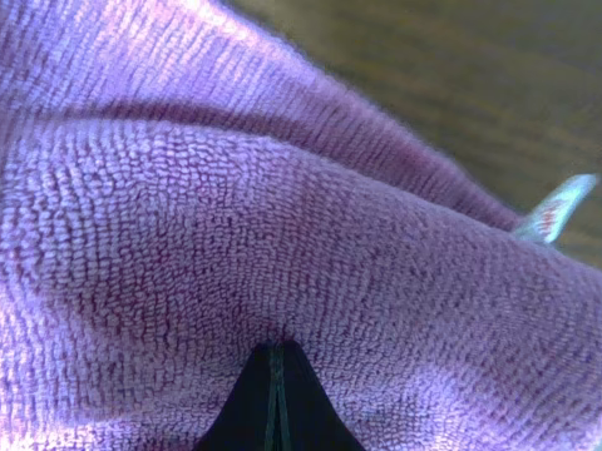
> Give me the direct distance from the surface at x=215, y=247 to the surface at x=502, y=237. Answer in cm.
6.1 centimeters
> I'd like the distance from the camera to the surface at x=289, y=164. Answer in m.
0.082 meters
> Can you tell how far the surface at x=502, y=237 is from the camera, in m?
0.090 meters
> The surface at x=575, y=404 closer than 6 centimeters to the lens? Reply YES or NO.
NO
